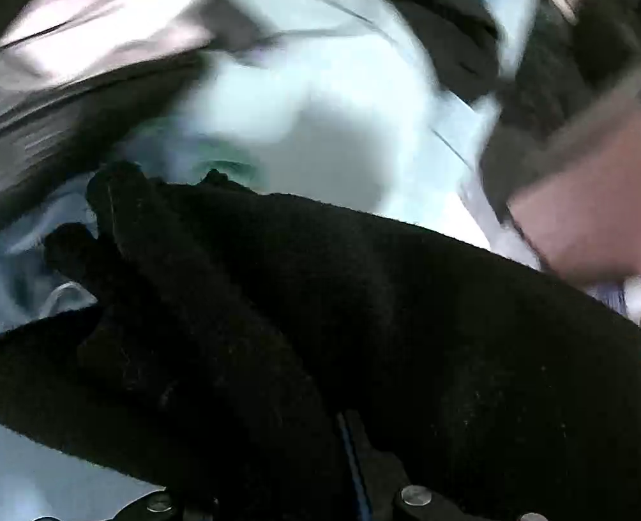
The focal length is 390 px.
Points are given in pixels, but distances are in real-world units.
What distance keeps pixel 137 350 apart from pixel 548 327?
0.122m

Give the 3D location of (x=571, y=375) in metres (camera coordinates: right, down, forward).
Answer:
(0.080, 0.032, 0.101)

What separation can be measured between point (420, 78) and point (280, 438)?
1.184ft

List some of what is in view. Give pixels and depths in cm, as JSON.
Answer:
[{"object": "grey-and-white garment", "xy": [86, 45], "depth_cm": 23.8}]

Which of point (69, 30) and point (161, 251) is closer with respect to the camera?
point (161, 251)

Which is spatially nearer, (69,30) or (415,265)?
(415,265)

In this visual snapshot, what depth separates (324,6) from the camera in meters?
0.297

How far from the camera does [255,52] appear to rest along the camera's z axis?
0.961 ft

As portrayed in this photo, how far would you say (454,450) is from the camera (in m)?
0.100

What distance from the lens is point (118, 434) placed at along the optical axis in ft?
0.262

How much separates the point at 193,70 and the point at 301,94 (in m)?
0.089

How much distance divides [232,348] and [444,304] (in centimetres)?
6.8

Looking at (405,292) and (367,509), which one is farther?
(405,292)

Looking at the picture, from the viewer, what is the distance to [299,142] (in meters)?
0.311

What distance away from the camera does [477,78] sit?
379mm

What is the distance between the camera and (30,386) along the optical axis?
0.083m

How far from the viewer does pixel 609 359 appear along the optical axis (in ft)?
0.336

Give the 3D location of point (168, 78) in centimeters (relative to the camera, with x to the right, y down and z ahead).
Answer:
(-11.4, -14.9, 27.2)
